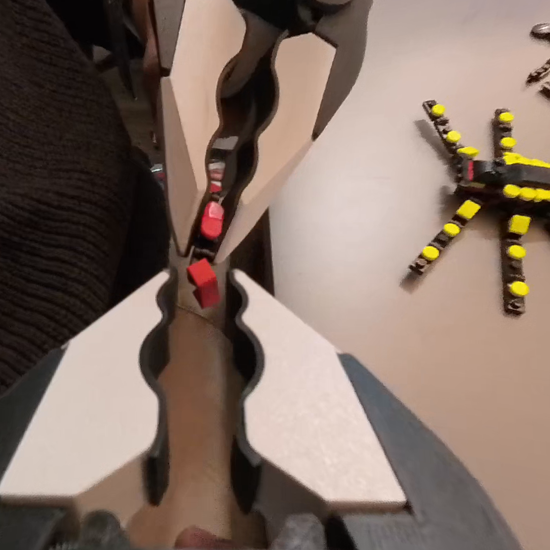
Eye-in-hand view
### Does the camera see the spot at pixel (212, 276) from a shorter distance than the table at (449, 424)? (Y/N)
Y.

### distance from camera to the spot at pixel (44, 81)? I need it in inches.
8.0 inches.

### Quick one: depth of the spot at pixel (94, 386)? I need it in inches.
3.0 inches.

### The table at (449, 424) from the spot at pixel (54, 463), distance? I need it in inches.
7.2 inches.

### What is the distance between the camera and the spot at pixel (298, 426)? I need it in inches.
3.0 inches.

### Between the spot at pixel (44, 81) and the spot at pixel (433, 466), how far is it? I need it in inches.
9.5 inches.

### Check whether the distance from the camera to the spot at pixel (42, 442) is below 1 inch. (Y/N)
N.

### Distance of the spot at pixel (54, 463) from the lens? I need it in inches.
2.3 inches.

